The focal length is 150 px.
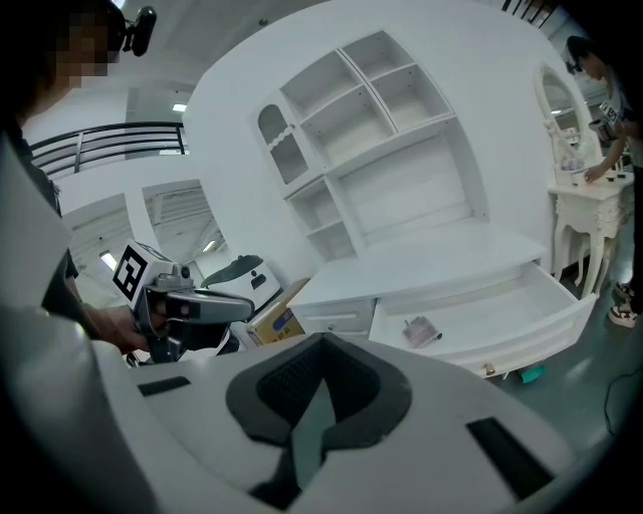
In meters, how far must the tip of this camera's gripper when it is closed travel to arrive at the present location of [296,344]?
0.019

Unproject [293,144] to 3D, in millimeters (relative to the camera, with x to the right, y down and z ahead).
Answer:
(-156, -629, 721)

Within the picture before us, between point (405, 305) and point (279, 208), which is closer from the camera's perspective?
point (405, 305)

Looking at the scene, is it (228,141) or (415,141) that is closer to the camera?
(415,141)

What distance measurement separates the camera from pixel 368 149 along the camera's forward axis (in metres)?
0.602

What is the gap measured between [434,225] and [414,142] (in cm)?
50.1

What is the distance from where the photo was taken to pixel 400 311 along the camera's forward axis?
1.683 ft

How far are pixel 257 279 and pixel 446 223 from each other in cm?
140.1

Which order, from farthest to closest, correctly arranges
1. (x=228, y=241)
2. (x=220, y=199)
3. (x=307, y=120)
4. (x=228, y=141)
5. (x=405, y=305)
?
(x=228, y=241), (x=220, y=199), (x=228, y=141), (x=307, y=120), (x=405, y=305)

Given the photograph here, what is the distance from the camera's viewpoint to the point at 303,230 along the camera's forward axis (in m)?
0.931

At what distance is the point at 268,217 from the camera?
130.9cm

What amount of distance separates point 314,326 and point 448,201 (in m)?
1.013

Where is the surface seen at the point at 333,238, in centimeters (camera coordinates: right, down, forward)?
(8.2, -14.2, 112.0)

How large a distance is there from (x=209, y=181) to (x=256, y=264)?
1.326 metres

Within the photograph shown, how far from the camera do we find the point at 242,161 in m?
1.197

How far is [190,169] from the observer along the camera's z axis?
1499mm

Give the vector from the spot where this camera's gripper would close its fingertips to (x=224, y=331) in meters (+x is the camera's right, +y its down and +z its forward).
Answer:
(-0.120, 0.044, 0.060)

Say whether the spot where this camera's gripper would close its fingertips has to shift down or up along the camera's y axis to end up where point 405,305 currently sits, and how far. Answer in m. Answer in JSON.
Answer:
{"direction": "down", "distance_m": 0.132}

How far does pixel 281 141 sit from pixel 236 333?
1362mm

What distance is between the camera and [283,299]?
1041 millimetres

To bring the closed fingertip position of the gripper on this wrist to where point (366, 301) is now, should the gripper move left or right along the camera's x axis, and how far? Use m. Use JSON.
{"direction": "right", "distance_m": 0.160}

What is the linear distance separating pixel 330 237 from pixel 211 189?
1636 millimetres

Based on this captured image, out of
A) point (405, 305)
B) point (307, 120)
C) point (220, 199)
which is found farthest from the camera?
point (220, 199)

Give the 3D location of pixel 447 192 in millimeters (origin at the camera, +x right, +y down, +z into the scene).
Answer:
(726, -378, 691)

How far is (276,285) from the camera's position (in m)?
1.362

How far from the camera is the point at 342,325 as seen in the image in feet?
1.970

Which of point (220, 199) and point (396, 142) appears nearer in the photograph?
point (396, 142)
